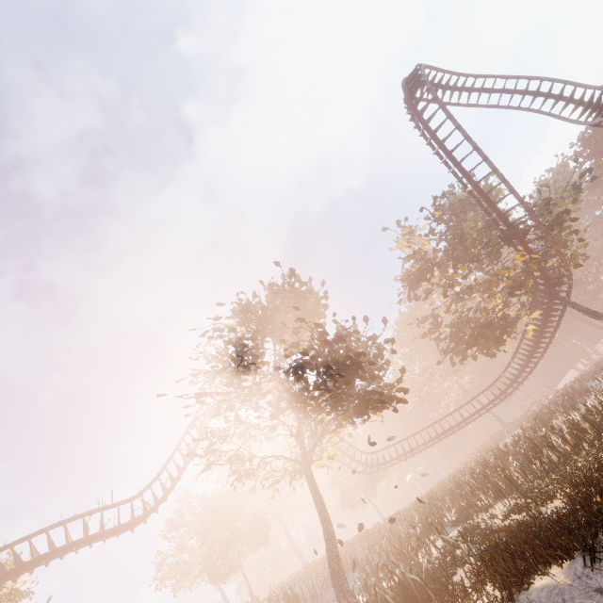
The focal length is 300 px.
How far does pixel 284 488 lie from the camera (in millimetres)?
46938

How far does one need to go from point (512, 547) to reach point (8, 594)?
96.5ft

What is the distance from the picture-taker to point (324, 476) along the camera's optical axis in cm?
6919

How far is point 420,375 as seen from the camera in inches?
2069

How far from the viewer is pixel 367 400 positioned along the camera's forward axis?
14.5 metres

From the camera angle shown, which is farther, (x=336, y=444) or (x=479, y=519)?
(x=336, y=444)

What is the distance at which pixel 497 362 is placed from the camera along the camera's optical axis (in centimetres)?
6031

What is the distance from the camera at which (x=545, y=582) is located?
18.5ft

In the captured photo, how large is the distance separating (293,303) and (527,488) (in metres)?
13.6

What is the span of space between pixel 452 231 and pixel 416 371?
43.4 meters

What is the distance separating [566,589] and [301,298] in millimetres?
14538

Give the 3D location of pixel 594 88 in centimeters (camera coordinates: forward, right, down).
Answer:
(2089, 2027, -1479)

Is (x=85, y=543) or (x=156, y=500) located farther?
(x=156, y=500)

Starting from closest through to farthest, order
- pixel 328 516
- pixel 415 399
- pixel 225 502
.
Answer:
pixel 328 516
pixel 225 502
pixel 415 399

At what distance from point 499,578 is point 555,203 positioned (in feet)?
74.2

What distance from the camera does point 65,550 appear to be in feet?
59.2

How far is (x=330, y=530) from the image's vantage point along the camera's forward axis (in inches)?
477

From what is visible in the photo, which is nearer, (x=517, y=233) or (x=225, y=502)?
(x=517, y=233)

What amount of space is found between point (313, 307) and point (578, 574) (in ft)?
46.4

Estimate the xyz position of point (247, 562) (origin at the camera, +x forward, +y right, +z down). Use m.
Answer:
(70.12, -12.60, 60.59)

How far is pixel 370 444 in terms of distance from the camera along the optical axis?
1079 cm

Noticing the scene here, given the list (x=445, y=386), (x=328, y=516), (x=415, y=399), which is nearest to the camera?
(x=328, y=516)

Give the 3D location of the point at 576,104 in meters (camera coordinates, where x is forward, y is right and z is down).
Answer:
(22.59, 20.58, -14.79)
